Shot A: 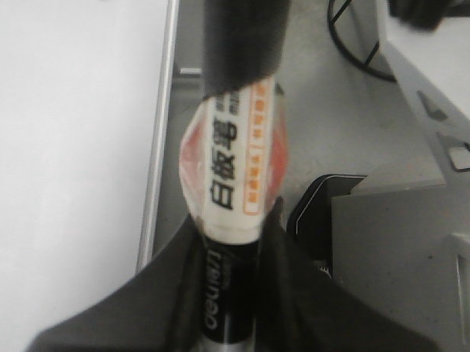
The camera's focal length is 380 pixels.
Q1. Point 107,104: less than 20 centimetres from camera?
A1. no

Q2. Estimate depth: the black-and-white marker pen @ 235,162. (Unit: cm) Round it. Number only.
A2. 9

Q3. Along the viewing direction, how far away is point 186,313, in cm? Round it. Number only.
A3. 8

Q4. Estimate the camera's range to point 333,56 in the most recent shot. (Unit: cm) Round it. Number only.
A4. 117

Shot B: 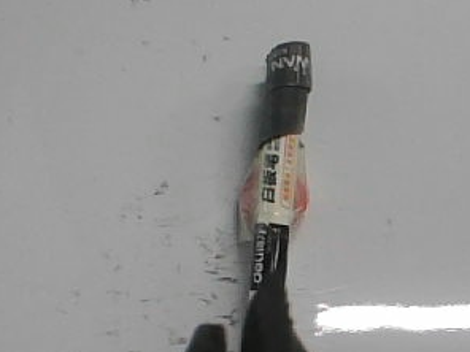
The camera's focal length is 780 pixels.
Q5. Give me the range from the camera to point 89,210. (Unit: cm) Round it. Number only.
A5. 35

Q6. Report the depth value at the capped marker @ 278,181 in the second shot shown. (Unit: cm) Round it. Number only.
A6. 32

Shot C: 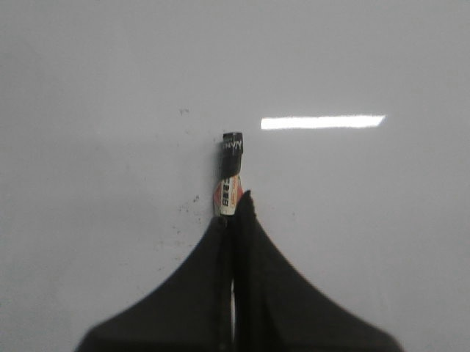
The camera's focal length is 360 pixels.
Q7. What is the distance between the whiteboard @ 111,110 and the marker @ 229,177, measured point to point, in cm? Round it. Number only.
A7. 14

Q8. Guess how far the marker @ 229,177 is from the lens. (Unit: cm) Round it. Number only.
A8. 34

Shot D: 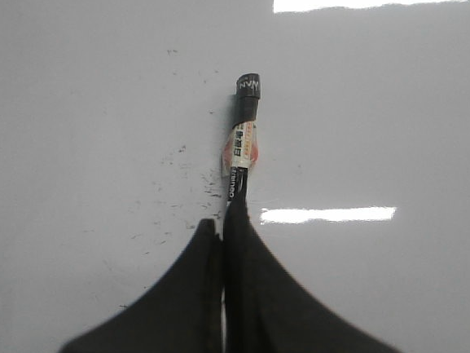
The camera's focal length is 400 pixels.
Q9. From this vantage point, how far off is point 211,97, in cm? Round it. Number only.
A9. 35

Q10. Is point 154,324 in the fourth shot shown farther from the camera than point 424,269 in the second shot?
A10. no

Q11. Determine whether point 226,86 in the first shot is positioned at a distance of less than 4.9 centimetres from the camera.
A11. no

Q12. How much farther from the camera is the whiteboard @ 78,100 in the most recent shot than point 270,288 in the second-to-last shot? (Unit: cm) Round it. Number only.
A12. 28

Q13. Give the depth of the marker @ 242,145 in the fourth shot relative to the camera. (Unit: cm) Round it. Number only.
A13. 32

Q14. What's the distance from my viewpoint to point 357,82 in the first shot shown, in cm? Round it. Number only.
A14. 114

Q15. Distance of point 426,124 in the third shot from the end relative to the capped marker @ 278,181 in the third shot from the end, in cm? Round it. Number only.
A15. 8

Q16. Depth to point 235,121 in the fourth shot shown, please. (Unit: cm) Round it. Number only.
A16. 33

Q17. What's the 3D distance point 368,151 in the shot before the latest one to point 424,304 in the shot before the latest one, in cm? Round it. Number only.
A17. 17

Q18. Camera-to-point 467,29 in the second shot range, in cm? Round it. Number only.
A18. 36

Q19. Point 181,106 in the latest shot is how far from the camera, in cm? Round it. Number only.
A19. 35

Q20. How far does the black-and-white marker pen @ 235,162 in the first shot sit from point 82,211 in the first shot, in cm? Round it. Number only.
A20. 29

